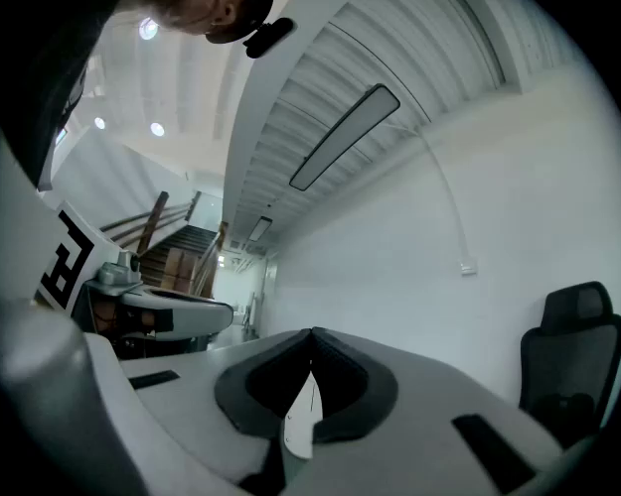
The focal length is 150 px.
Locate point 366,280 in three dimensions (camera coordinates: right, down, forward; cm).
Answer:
(47.5, 27.5, 120.9)

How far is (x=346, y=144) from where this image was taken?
1032mm

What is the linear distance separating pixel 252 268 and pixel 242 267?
1.120 ft

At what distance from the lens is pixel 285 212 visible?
9.593ft

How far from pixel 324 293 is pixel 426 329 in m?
1.108

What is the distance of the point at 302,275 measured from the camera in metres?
2.238

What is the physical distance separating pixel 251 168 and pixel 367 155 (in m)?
1.509

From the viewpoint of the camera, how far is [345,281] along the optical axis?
142.0 cm

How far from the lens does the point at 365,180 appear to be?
1.594m

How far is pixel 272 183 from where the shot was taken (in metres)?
2.145

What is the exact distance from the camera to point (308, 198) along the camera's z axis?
96.06 inches

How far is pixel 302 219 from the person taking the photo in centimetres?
291.7

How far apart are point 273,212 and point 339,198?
150.3cm

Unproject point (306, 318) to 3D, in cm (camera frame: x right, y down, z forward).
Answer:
(-5.3, 91.1, 179.8)

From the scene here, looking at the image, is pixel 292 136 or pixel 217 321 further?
pixel 292 136

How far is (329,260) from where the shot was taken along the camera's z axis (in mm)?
1756

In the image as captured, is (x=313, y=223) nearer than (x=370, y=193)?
No

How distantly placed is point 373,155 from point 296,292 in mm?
2139

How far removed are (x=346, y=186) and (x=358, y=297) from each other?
143.3 centimetres

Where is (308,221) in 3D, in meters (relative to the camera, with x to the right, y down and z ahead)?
(-0.036, -0.469, 2.629)

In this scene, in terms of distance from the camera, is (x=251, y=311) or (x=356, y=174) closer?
(x=356, y=174)

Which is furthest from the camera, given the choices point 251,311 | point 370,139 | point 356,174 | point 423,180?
point 251,311

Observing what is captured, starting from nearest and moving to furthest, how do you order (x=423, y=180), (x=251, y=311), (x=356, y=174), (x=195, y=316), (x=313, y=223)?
(x=195, y=316), (x=423, y=180), (x=356, y=174), (x=313, y=223), (x=251, y=311)
